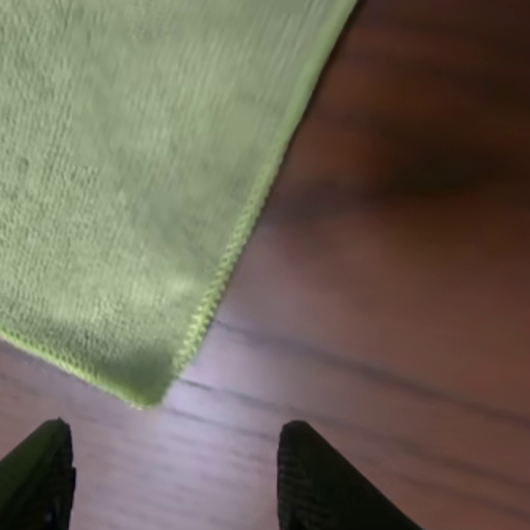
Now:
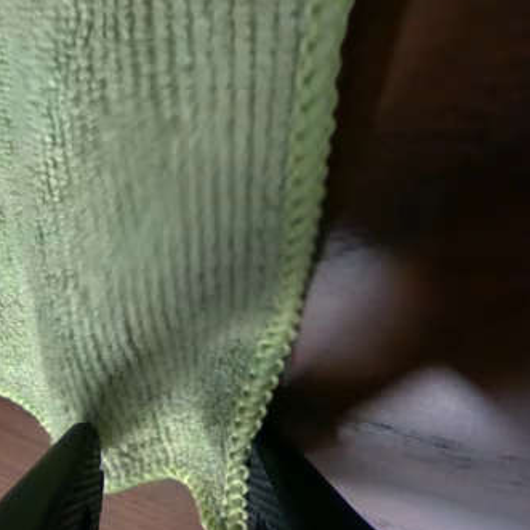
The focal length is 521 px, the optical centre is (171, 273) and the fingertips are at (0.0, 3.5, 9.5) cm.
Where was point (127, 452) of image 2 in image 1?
[68, 357]
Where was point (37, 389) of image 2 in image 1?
out of view
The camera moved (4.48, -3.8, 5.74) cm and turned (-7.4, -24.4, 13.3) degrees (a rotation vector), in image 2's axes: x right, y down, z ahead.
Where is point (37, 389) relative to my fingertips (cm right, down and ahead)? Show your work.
In image 1: out of view, so can't triangulate
Depth ≈ 11.9 cm
Right of the camera = (x - centre x) × depth / focal length = (37 - 171) × 11.9 / 521 = -3.1 cm
Down from the camera = (y - centre y) × depth / focal length = (389 - 273) × 11.9 / 521 = 2.6 cm
Offset = (right, down, depth) - fingertips = (-3.1, 2.6, 11.9) - (0.0, 3.5, 9.5) = (-3.1, -0.9, 2.4) cm
Between the fingers? no
